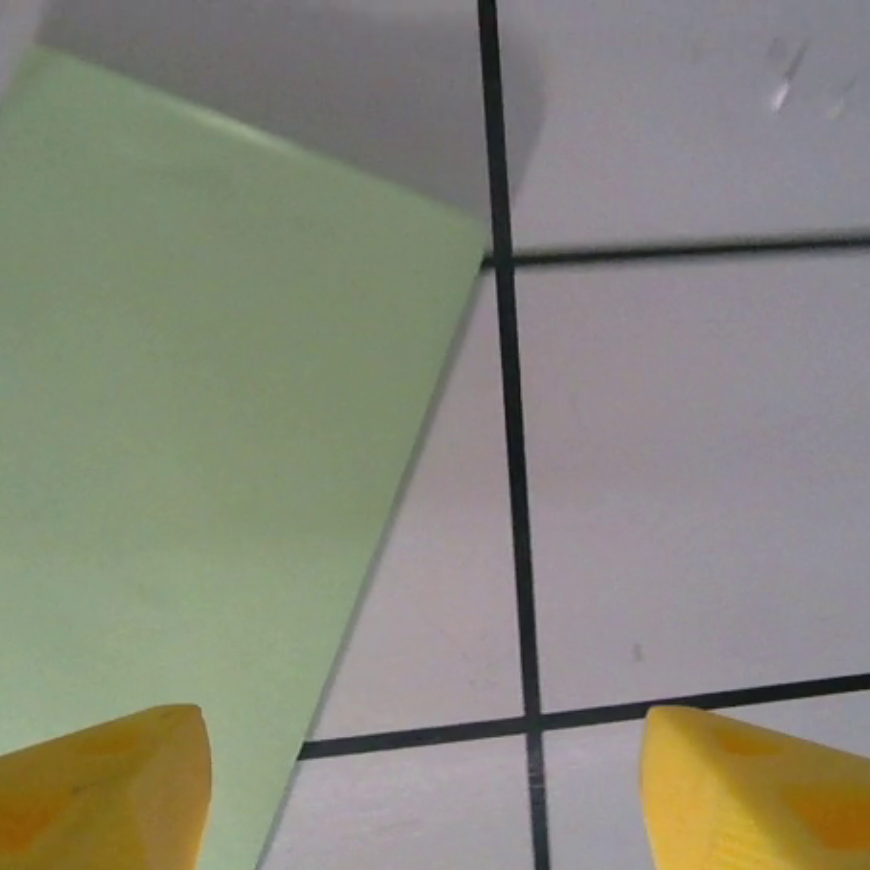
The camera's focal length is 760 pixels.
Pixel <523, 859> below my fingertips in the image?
Yes.

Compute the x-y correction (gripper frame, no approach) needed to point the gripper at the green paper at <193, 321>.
It's 4.5 centimeters to the left and 3.0 centimeters up.

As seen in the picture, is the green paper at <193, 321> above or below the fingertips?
The green paper at <193, 321> appears above the fingertips in the picture.

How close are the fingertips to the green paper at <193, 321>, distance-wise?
The green paper at <193, 321> is 9.7 centimeters away.

